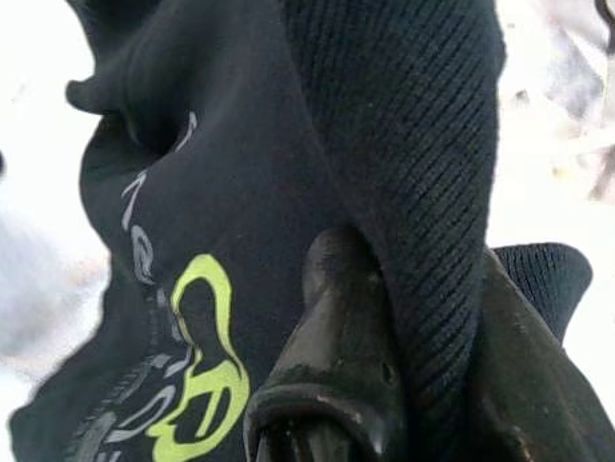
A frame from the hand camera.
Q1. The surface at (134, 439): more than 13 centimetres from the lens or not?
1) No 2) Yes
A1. 2)

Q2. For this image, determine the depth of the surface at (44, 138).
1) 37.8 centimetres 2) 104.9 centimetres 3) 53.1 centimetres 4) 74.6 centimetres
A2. 4)

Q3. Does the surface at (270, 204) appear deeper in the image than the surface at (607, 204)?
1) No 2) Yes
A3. 1)

